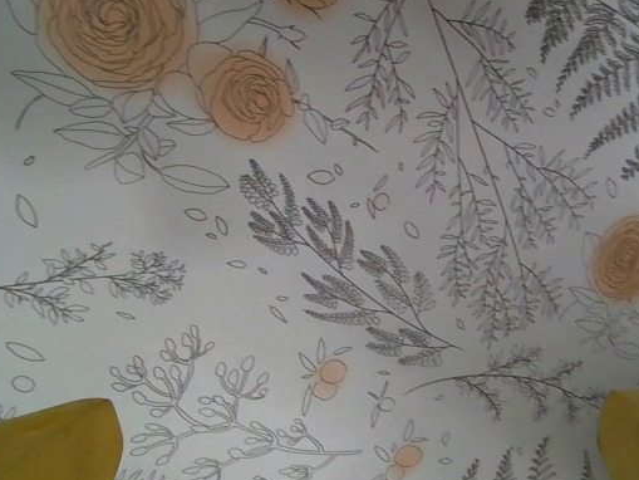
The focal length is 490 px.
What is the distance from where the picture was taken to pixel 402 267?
0.182 metres

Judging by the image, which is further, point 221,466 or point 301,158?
point 221,466

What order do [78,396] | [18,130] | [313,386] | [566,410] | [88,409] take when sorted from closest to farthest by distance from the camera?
[88,409]
[18,130]
[78,396]
[313,386]
[566,410]

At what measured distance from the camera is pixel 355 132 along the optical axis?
0.163 meters

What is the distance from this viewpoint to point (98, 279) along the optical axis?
0.518 ft

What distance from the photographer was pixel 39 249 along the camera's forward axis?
15.1 cm

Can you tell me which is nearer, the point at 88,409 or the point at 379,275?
the point at 88,409

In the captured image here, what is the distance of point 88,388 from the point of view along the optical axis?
167 millimetres

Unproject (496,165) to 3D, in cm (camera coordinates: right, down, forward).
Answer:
(6.6, -2.8, 17.9)

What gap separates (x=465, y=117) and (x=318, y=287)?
0.262 feet

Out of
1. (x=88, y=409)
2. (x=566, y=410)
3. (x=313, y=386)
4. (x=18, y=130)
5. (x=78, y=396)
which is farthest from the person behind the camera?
(x=566, y=410)

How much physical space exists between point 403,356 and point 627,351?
0.386ft

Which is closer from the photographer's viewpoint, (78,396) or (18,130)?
(18,130)

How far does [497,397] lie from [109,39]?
0.200 m

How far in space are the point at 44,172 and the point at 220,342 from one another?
76mm

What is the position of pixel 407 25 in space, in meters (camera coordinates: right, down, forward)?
(0.029, -0.070, 0.157)

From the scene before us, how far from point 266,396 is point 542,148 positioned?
0.461 ft

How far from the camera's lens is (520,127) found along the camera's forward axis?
17.7 centimetres

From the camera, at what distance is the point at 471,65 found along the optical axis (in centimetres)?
16.6

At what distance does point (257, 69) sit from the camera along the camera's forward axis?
151 mm

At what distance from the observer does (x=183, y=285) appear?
0.165 metres

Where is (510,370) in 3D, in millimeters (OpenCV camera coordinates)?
(84, 57, 209)

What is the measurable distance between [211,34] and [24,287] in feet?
0.311
